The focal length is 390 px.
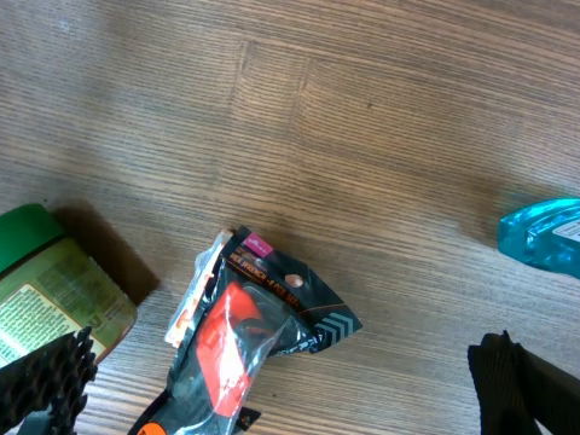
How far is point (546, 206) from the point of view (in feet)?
0.787

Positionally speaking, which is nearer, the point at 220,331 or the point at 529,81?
the point at 220,331

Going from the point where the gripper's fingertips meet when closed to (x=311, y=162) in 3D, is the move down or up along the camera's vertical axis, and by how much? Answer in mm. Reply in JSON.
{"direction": "up", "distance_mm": 67}

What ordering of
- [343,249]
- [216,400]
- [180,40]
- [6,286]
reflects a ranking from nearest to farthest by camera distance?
[6,286]
[216,400]
[180,40]
[343,249]

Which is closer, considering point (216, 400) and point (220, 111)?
point (216, 400)

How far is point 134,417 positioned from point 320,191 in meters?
0.198

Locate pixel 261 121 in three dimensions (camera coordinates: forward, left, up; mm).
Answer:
(228, 17, 56)

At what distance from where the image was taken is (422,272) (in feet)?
0.836

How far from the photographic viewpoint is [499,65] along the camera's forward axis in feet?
0.759

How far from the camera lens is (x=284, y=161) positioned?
23.4cm

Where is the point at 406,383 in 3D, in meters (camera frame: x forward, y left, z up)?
(0.271, -0.081, -0.115)

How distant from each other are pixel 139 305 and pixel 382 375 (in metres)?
0.169

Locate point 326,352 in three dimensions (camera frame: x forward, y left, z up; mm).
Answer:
(262, -24, -90)

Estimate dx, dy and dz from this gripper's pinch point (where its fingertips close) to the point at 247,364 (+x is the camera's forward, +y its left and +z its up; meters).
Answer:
(0.100, 0.018, -0.039)

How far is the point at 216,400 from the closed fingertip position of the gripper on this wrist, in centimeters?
12.1

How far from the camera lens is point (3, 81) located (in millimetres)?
213

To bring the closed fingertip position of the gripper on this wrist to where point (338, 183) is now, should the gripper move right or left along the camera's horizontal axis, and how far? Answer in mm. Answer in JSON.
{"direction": "right", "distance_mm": 33}

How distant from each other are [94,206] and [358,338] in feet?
0.613

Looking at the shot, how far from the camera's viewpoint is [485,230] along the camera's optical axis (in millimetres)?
252

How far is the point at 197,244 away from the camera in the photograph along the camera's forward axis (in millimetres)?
241

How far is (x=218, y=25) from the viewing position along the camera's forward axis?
8.50 inches

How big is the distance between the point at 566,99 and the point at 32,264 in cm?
30.9

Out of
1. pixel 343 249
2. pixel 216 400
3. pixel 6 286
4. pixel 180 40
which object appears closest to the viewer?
pixel 6 286

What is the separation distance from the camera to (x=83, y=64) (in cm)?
21.5

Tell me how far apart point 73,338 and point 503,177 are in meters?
0.247

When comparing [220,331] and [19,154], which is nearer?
[220,331]

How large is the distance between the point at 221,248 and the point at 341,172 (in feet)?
0.281
